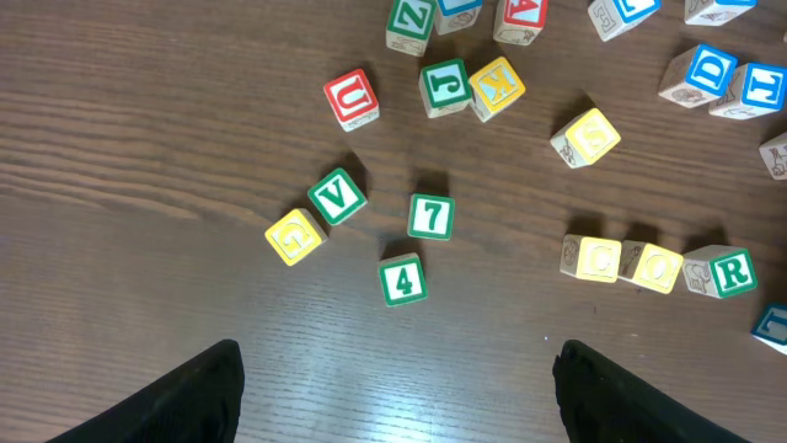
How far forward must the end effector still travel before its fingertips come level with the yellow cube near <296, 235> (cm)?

~17.6 cm

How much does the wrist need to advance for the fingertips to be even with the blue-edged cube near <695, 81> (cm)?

~22.6 cm

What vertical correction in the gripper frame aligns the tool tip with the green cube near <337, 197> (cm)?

down: 3.5 cm

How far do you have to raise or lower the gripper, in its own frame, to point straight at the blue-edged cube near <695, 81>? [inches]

up: 1.5 in

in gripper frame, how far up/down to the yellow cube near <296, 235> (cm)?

down: 6.0 cm

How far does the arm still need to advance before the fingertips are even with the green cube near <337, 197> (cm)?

~18.8 cm

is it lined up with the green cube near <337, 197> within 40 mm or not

no

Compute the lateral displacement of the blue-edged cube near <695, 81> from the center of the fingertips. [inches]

right: 8.4 in

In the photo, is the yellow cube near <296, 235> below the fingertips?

no

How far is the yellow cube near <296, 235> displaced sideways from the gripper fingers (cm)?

left: 6.9 cm

